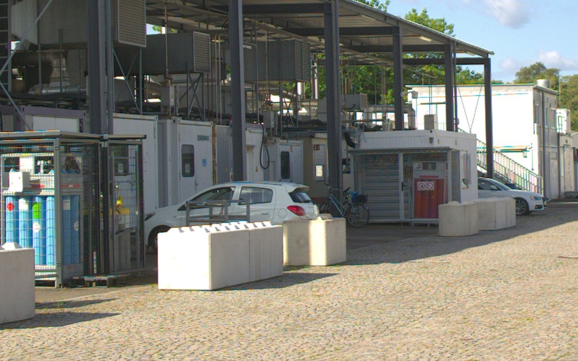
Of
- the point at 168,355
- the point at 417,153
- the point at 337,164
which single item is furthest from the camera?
the point at 337,164

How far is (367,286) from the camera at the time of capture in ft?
72.6

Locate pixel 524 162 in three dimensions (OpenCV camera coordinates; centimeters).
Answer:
(1152, -89, 7419)

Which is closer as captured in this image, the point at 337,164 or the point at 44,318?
the point at 44,318

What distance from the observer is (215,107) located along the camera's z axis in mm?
41089

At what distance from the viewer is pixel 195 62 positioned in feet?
132

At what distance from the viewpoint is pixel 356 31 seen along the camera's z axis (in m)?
52.9

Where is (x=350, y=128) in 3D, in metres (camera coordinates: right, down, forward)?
(1.82, -1.53, 44.90)

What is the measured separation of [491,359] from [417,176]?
31.1 m

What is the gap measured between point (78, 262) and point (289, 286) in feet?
10.4

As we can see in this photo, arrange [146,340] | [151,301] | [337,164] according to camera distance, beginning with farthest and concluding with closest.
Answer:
[337,164] → [151,301] → [146,340]

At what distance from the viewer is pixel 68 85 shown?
3745 centimetres

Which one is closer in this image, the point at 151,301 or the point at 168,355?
the point at 168,355

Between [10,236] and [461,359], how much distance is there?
777cm

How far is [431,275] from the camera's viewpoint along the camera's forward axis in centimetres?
2441

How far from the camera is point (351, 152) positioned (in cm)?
4490

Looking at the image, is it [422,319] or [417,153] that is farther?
[417,153]

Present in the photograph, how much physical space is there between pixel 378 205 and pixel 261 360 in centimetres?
3036

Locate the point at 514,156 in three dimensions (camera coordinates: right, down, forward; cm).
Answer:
(1106, -115, 7436)

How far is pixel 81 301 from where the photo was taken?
19.8 metres

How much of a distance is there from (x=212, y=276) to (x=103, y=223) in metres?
2.75

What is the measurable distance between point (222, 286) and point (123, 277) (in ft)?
5.99

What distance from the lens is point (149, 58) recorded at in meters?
40.7
